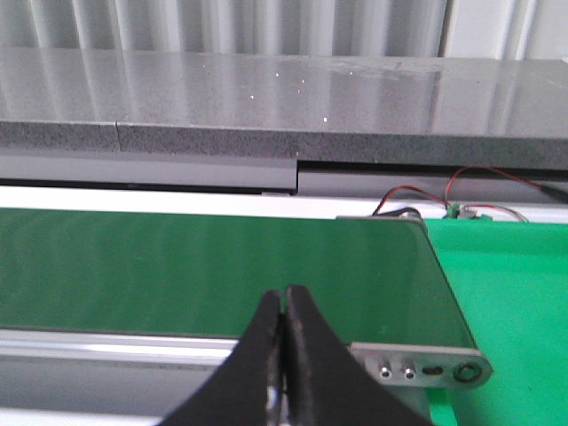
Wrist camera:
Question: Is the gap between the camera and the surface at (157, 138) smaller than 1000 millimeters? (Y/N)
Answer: Y

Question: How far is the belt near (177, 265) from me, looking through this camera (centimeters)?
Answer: 32.4

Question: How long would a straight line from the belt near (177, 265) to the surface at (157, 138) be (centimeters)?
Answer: 26.5

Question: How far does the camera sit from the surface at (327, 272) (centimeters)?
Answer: 31.8

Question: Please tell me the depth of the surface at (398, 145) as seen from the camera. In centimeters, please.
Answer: 52.4

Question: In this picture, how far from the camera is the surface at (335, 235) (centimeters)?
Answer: 36.3

